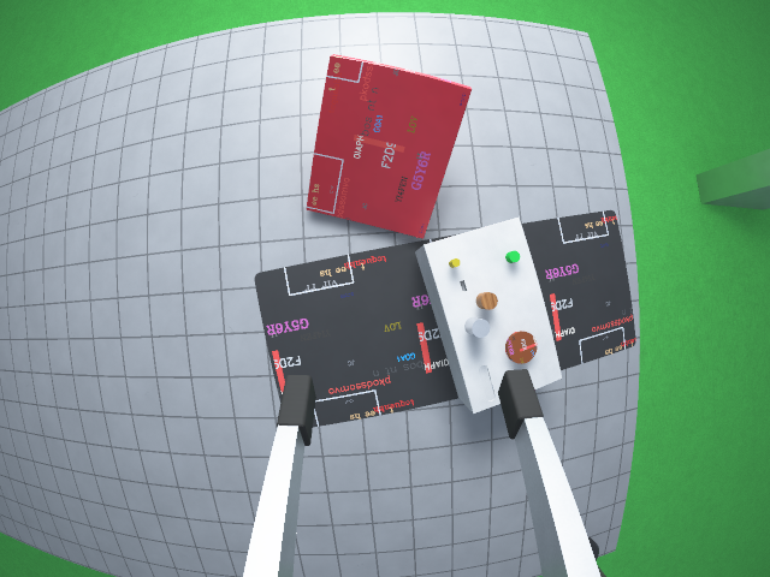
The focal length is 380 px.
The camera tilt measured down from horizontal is 87 deg.
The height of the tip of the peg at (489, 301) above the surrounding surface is 2 cm.
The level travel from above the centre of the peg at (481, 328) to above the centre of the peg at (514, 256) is 9 cm.
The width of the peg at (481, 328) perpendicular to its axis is 2 cm.
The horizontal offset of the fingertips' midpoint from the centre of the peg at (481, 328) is 10 cm.
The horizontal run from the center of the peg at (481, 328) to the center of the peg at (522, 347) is 6 cm.
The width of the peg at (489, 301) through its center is 2 cm.
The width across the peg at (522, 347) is 4 cm.
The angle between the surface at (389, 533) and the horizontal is 0 deg.
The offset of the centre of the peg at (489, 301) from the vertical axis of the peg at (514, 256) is 6 cm.
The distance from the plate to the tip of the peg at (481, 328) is 3 cm.
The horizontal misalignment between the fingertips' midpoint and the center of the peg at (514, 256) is 16 cm.
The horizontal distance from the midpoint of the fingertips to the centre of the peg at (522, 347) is 16 cm.
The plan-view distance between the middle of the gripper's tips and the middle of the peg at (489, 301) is 11 cm.
